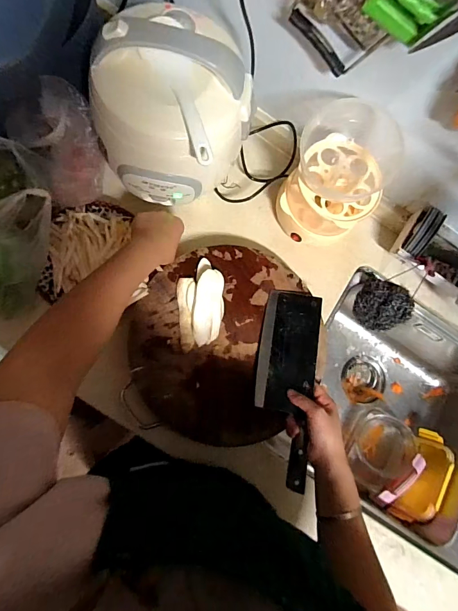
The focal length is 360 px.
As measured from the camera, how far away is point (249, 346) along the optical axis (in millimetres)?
590

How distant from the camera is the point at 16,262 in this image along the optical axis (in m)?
0.514

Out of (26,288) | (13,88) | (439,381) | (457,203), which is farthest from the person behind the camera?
(439,381)

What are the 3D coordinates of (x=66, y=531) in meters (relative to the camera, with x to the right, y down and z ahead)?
(-0.113, 0.157, 0.251)

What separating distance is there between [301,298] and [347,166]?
0.733 feet

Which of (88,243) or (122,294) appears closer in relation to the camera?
(122,294)

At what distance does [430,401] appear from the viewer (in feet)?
2.855

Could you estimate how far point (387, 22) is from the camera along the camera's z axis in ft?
1.295

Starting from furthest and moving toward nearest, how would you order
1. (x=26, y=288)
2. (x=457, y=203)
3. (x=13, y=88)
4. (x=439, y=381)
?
1. (x=439, y=381)
2. (x=457, y=203)
3. (x=26, y=288)
4. (x=13, y=88)

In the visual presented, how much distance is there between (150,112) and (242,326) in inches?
13.17

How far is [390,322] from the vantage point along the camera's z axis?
67.7 cm

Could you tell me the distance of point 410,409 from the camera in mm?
869

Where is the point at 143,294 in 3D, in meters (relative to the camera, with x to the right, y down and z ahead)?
(-0.136, -0.017, 0.575)

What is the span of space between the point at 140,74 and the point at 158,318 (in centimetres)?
33.5

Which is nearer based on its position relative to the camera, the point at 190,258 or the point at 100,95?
the point at 100,95

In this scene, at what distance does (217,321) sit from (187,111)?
29.8 centimetres

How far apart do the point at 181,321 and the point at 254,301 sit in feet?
0.417

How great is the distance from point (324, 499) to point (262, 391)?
0.554 ft

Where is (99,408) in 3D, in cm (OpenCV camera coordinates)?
(-20.9, 16.6, 58.4)

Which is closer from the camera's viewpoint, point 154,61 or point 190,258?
point 154,61

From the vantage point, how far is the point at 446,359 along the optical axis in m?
0.844

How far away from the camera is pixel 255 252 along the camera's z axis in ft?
2.024

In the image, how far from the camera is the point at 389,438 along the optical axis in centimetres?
81.2
